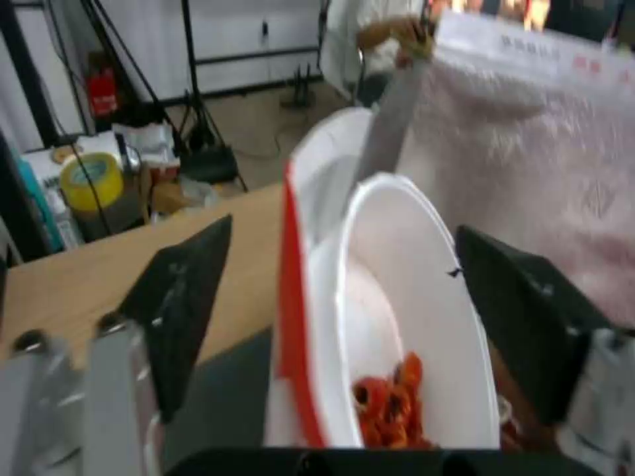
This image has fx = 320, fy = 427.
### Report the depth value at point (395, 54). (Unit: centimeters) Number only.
176.5

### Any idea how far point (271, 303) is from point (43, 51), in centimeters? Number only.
144.6

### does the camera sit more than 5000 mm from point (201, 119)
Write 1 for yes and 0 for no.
0

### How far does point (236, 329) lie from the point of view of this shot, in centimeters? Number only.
46.9

